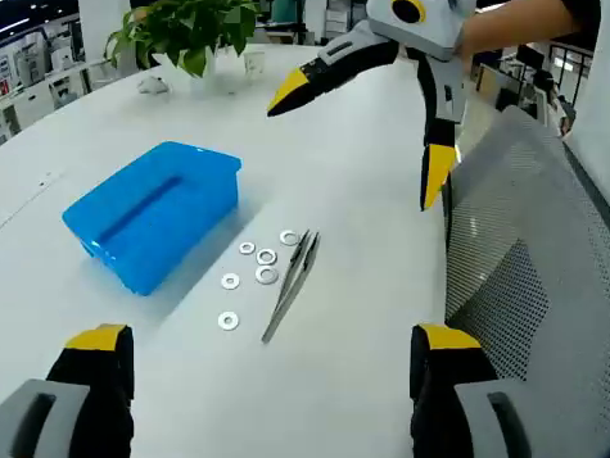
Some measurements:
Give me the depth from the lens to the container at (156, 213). 272 millimetres
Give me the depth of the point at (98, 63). 1762 millimetres
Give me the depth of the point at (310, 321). 206 millimetres
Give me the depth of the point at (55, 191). 287 millimetres
